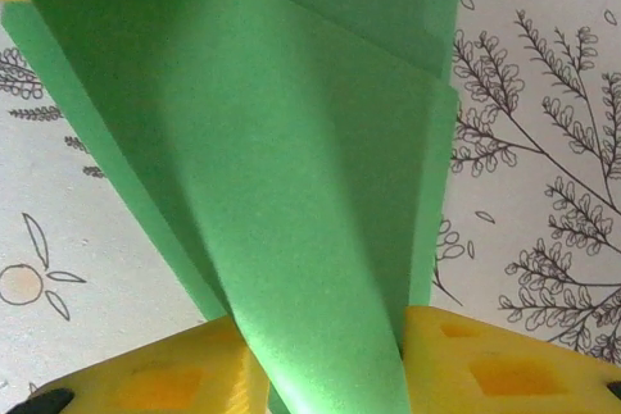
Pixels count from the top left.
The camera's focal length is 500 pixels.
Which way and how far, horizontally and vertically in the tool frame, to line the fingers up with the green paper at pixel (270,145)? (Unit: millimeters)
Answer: It's 12mm to the left and 32mm up in the gripper's frame.
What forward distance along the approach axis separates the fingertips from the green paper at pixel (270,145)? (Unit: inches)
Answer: 0.5in.
